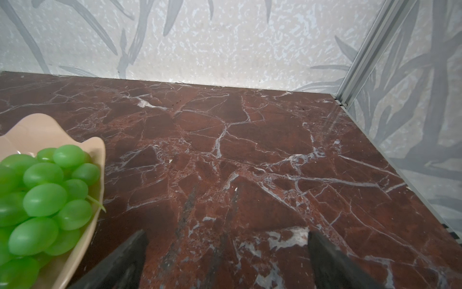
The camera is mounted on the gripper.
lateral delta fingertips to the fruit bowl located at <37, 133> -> Left: 207 mm
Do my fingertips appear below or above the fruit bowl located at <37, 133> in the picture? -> Below
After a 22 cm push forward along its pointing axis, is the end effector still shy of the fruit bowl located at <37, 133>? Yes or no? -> No
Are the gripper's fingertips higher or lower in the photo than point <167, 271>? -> Higher
